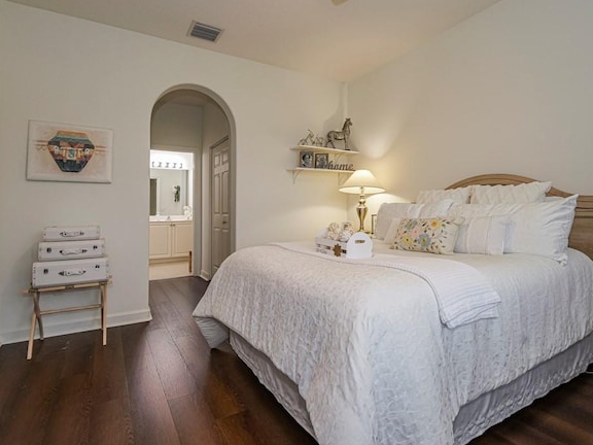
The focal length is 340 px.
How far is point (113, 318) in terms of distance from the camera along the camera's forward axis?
122 inches

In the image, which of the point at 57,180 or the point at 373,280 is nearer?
the point at 373,280

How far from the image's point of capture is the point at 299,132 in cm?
412

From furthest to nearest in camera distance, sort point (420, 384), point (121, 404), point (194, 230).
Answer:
1. point (194, 230)
2. point (121, 404)
3. point (420, 384)

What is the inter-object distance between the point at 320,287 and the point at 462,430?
869 mm

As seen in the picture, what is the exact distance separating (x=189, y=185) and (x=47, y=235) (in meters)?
4.78

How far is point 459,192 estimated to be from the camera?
2.75 metres

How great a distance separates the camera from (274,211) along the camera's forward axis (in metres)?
3.97

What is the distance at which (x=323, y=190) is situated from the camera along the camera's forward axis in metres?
4.33

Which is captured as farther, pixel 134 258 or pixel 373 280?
pixel 134 258

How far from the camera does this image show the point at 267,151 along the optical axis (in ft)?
12.8

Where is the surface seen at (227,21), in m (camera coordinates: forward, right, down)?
(3.03, -0.62, -1.82)

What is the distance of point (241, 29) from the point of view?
3.16 m

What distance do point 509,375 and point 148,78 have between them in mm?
3625

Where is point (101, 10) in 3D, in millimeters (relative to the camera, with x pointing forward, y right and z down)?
(2870, -1653, -1796)

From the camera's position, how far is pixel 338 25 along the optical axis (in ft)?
10.0

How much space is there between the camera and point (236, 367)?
7.41 feet

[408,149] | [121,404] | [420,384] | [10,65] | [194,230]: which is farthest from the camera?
[194,230]

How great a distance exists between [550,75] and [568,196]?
35.8 inches

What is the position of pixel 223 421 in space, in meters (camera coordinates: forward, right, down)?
(1.67, -0.36, 0.98)

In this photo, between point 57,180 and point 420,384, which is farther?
point 57,180

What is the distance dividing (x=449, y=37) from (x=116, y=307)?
401cm

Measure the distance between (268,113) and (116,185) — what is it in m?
1.80
